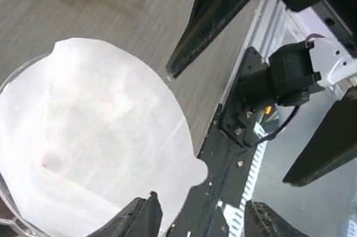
How far in front of the end effector tip, along its axis, is the filter seen at (90, 153)? ~7.3 centimeters
Determine if the filter seen at (90, 153) is positioned left of the end effector. Yes or no? yes
